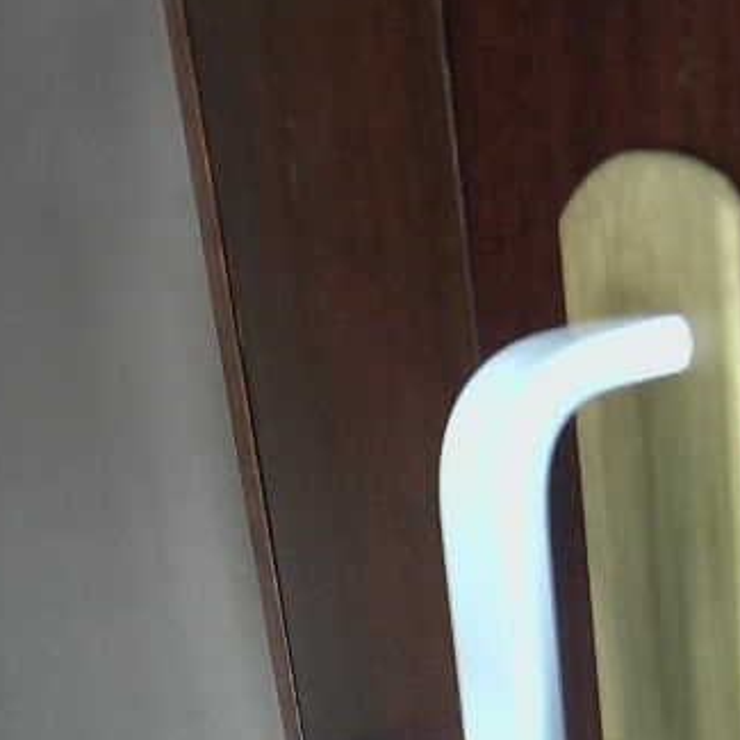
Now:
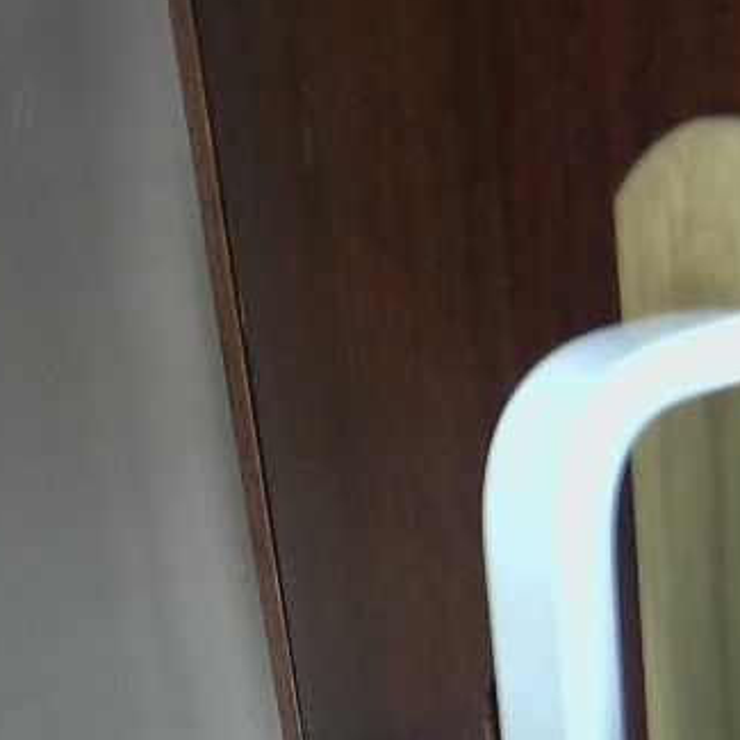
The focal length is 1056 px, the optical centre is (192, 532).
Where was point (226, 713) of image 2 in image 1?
[229, 705]
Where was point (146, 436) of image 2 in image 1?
[152, 444]
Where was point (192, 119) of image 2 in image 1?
[193, 152]
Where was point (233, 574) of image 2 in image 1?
[234, 574]
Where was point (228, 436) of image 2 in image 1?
[229, 444]
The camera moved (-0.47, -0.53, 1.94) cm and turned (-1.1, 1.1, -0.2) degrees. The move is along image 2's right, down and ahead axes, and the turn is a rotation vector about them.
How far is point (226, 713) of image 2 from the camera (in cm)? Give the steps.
In image 1: (229, 705)
Lens distortion: small
With the camera's turn undone = (229, 705) rotated by (1.1, -1.1, 0.2) degrees = (208, 684)
Parallax in y = 684 - 713 = -29 px
Pixels from centre = 684 - 532 = 152 px
Depth = (focal length * move down - pixels from centre * move ahead) / parallax = (1056 * (-0.53) - 152 * 1.94) / (-29) = (-559.68 - 294.88) / (-29) = -854.56 / (-29) = 29.5 cm
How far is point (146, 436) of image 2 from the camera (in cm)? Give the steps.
In image 1: (152, 444)
Lens distortion: small
With the camera's turn undone = (152, 444) rotated by (1.1, -1.1, 0.2) degrees = (132, 423)
Parallax in x = 132 - 146 = -14 px
Pixels from centre = 132 - 192 = -60 px
Depth = (focal length * move right - pixels from centre * move ahead) / parallax = (1056 * (-0.47) - (-60) * 1.94) / (-14) = (-496.32 - (-116.4)) / (-14) = -379.92 / (-14) = 27.1 cm
